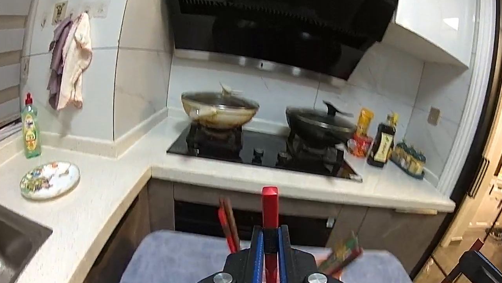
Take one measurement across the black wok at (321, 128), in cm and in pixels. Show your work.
Physical size ≈ 15.7 cm
Edge pixels: (319, 110), (324, 147)
Size in the image = √((324 - 319)² + (147 - 110)²) = 37 px
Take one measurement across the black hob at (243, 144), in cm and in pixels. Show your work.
Physical size ≈ 70.5 cm
Edge pixels: (180, 135), (343, 159)
Size in the image = √((343 - 180)² + (159 - 135)²) = 165 px
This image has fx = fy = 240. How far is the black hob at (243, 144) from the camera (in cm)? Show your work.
Distance from the camera = focal length × physical size / size in the image = 240 × 70.5 / 165 = 102.5 cm
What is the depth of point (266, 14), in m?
0.849
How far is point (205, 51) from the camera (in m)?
1.029
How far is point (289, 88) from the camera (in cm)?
121.0
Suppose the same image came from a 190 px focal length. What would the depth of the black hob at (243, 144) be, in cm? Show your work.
Distance from the camera = focal length × physical size / size in the image = 190 × 70.5 / 165 = 81.2 cm
